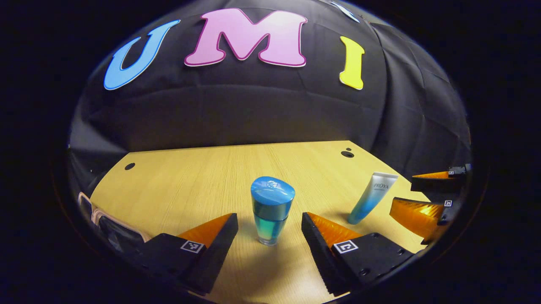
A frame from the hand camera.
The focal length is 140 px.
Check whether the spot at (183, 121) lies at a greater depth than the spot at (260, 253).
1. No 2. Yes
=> 2. Yes
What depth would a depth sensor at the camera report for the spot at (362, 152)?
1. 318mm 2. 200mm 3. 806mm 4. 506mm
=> 4. 506mm
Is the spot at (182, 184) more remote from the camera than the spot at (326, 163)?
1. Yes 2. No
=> 2. No
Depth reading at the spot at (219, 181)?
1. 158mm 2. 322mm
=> 2. 322mm
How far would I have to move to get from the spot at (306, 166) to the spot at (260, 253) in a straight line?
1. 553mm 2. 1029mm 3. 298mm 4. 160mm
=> 3. 298mm
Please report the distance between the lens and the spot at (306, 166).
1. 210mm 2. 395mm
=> 2. 395mm
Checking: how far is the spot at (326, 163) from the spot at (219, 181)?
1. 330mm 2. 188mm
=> 1. 330mm
